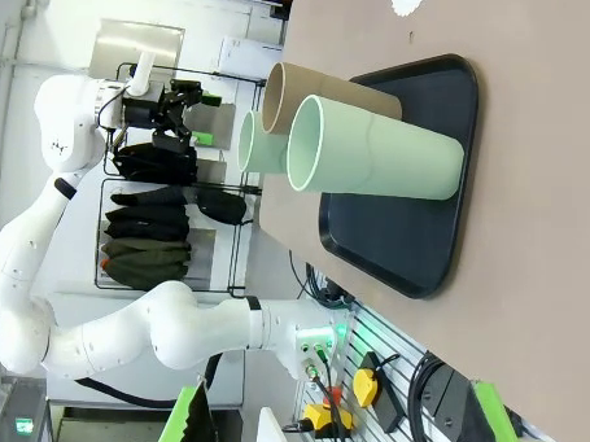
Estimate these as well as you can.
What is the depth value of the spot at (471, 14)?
44.8 cm
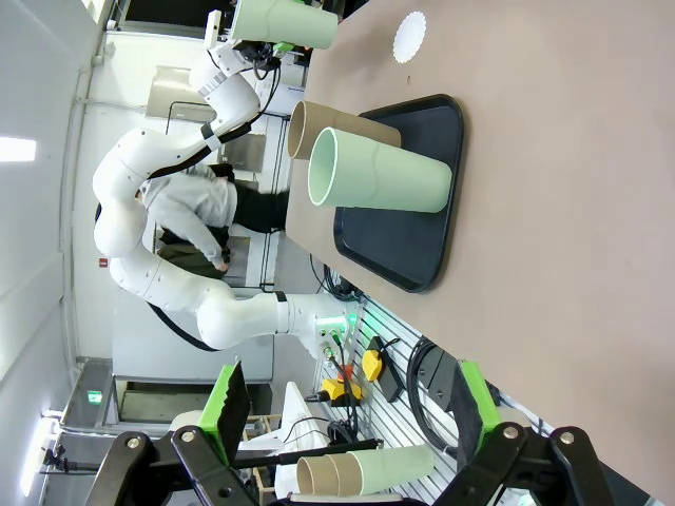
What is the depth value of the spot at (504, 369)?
35.5 cm
